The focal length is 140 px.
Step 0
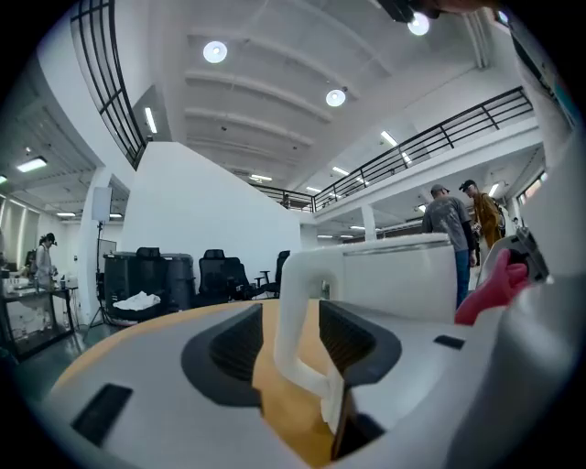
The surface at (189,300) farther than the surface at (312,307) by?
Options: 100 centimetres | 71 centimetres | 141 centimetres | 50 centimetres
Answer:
100 centimetres
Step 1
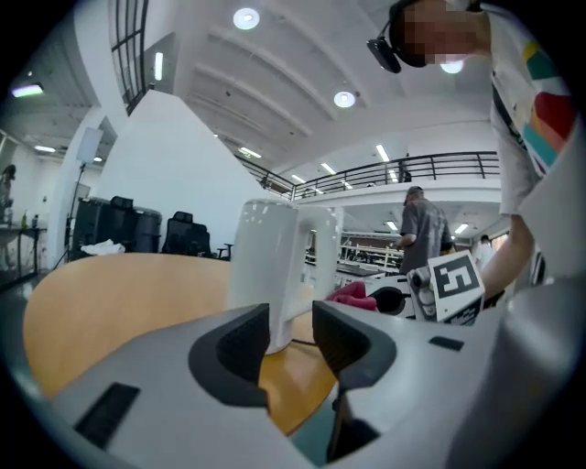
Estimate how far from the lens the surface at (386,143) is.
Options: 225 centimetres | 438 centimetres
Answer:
438 centimetres
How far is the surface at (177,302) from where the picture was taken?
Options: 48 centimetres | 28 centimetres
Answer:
28 centimetres
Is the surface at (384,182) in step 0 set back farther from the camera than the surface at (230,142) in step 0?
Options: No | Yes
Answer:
No
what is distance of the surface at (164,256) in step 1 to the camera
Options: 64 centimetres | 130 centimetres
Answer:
64 centimetres
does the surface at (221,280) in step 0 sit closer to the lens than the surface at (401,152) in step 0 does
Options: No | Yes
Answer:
Yes
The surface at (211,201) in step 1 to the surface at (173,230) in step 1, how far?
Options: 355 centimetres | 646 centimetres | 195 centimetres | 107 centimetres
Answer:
107 centimetres
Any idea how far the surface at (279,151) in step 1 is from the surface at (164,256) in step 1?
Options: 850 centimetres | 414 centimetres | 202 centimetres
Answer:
850 centimetres
